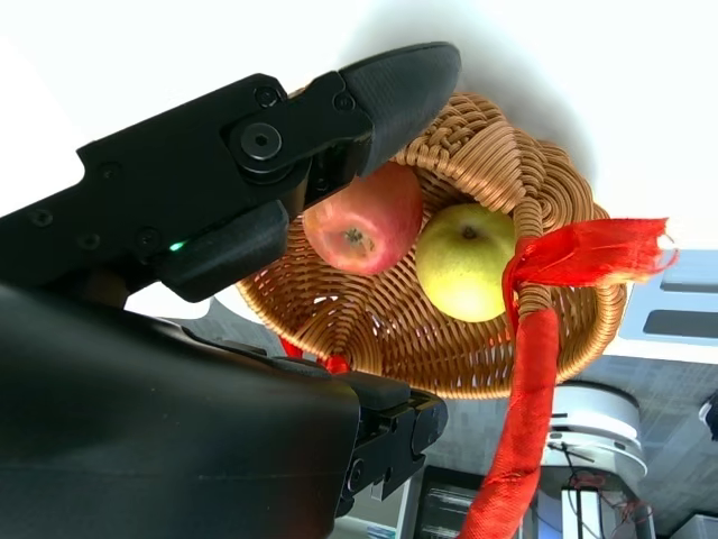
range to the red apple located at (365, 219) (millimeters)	203
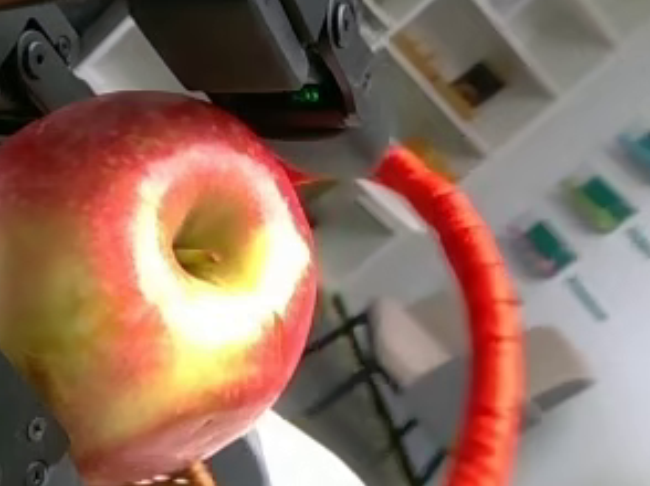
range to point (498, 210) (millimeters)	3843
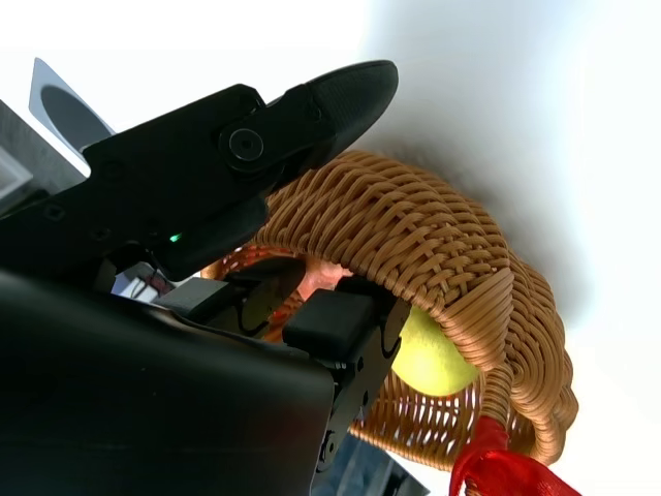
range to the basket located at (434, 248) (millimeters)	132
